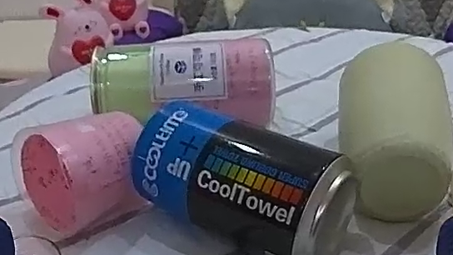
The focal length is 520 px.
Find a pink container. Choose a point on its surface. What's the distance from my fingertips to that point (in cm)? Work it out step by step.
Where the fingertips would meet: pixel (220, 202), depth ≈ 13.1 cm
Pink container: pixel (73, 165), depth ≈ 25.3 cm
Ahead = object depth − fingertip depth = 25.3 − 13.1 = 12.2 cm
Right of the fingertips ≈ -7.5 cm
Down from the fingertips ≈ 1.5 cm
Straight-line distance = √(ahead² + right² + down²) = √(12.2² + (-7.5)² + 1.5²) = 14.4 cm
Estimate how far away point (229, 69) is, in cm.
36.3
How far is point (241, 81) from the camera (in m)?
0.362
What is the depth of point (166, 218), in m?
0.289
